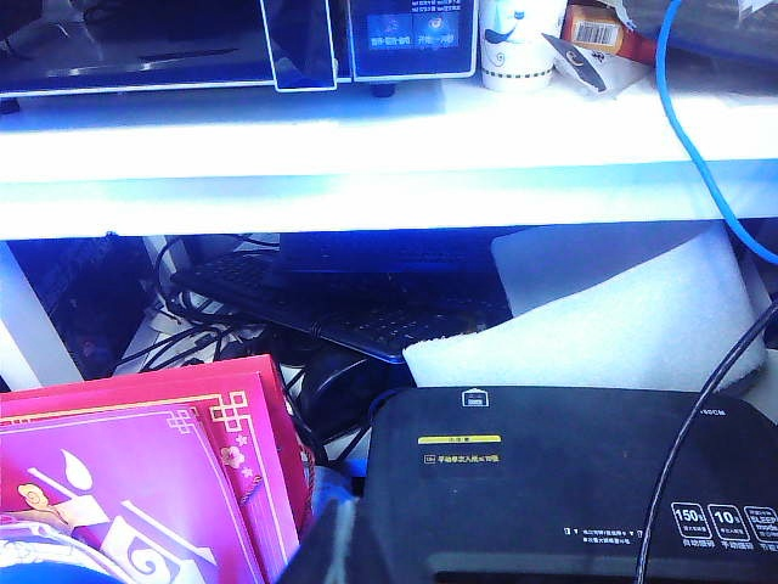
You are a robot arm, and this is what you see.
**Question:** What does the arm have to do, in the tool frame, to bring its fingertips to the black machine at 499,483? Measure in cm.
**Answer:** Right by 8.0 centimetres; down by 25.0 centimetres; forward by 21.0 centimetres

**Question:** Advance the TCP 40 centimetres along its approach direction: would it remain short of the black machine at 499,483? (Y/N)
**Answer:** N

